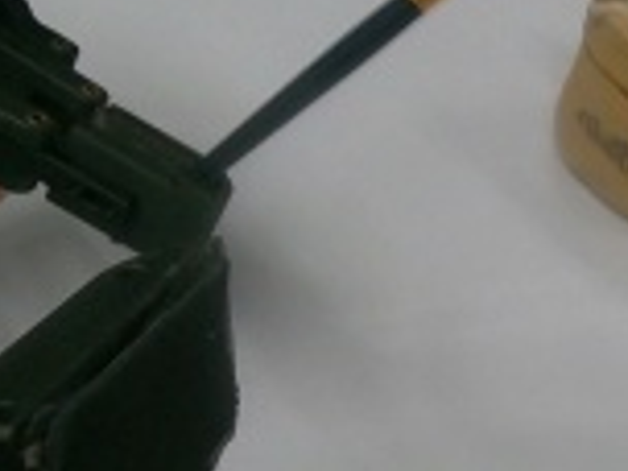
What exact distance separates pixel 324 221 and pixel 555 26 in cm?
16.7

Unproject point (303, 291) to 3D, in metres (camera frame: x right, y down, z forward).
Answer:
(-0.002, 0.020, 0.326)

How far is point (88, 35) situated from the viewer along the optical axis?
1.474 feet

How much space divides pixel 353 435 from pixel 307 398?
0.02m

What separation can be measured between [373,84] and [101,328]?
1.119 ft

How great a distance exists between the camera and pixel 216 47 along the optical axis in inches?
17.13

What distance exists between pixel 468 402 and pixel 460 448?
0.02 metres

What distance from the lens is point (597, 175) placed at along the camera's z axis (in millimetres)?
331

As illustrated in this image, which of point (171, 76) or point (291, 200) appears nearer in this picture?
point (291, 200)

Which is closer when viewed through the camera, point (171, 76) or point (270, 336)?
point (270, 336)

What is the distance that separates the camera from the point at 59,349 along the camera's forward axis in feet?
0.24

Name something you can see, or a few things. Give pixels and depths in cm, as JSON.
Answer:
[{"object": "dark-handled brush", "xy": [386, 14], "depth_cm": 20.7}]

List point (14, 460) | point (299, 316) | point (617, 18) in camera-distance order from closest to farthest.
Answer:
point (14, 460) < point (617, 18) < point (299, 316)

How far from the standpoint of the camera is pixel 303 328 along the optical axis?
31.5cm

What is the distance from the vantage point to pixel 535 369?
11.46 inches

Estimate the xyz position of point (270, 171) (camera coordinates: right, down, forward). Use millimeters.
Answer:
(-15, -26, 372)

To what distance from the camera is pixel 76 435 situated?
6.8 centimetres

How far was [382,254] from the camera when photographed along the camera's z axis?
33.5cm
